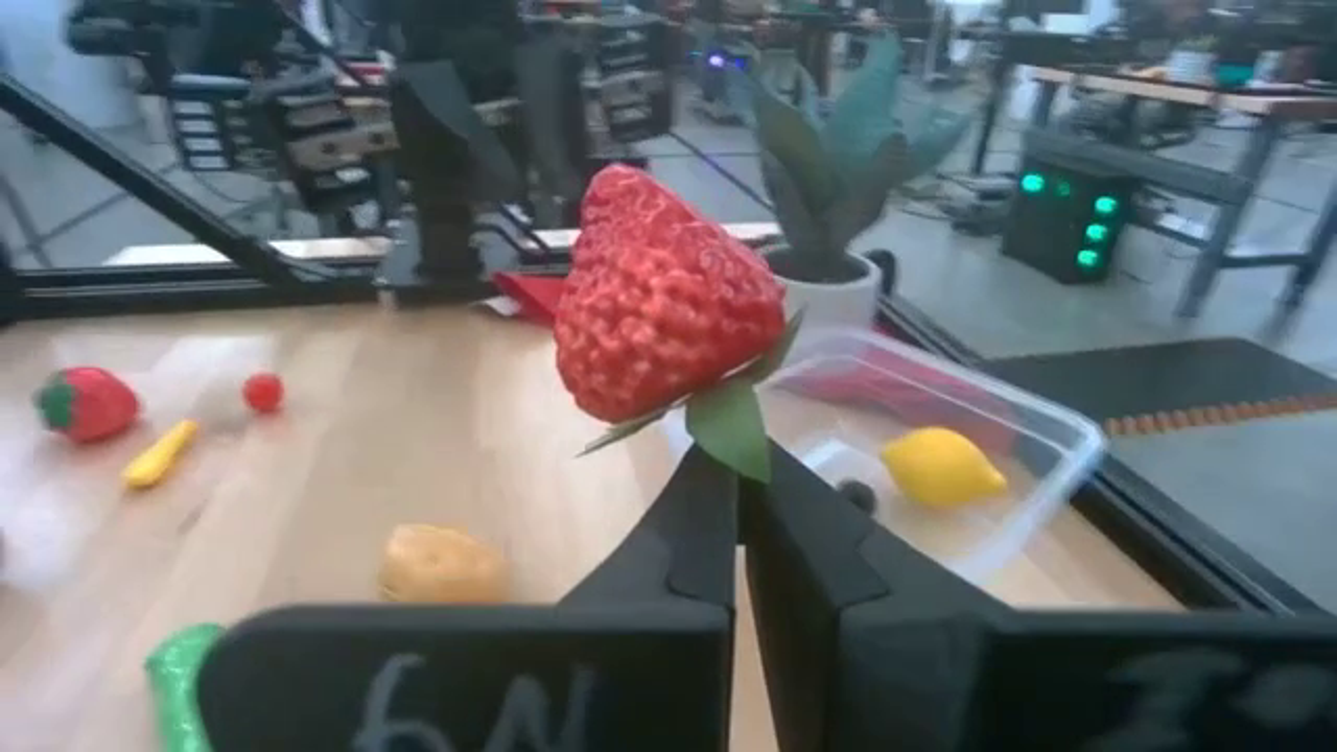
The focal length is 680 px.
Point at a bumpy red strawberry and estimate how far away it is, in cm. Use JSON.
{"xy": [667, 293], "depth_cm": 8.6}
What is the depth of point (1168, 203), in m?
3.03
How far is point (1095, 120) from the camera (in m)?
3.35
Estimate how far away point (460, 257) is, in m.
0.61
